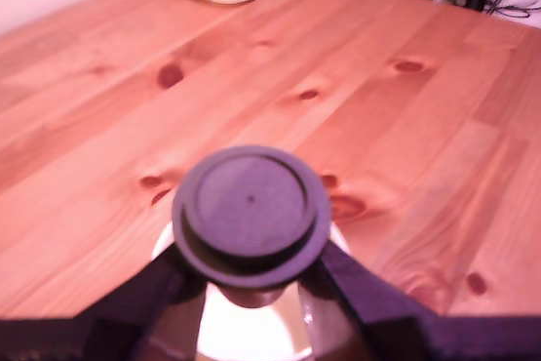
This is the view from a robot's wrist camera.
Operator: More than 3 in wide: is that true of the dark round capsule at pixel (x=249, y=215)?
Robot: No
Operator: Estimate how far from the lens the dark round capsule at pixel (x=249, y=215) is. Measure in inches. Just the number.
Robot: 3.7
